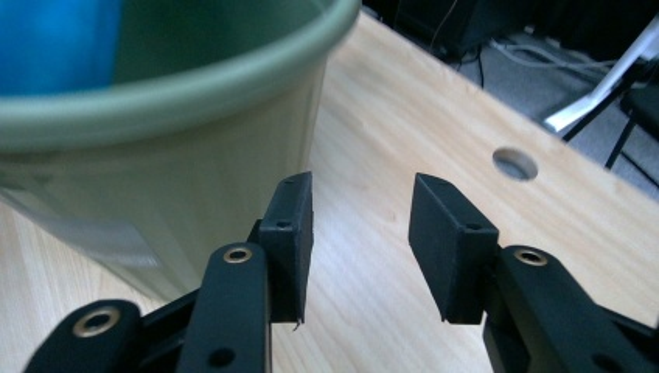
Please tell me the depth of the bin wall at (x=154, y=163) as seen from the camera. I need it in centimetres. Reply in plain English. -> Looks like 11.3cm.
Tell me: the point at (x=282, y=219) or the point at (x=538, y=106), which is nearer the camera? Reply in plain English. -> Pretty sure it's the point at (x=282, y=219).
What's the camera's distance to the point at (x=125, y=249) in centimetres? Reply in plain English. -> Roughly 16.1cm.
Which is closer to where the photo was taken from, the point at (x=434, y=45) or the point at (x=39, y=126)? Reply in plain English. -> It's the point at (x=39, y=126).
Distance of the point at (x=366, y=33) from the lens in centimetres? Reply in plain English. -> That's 52.9cm.
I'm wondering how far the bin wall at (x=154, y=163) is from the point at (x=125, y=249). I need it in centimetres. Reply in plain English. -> About 7.3cm.
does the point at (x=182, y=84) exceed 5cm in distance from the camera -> yes
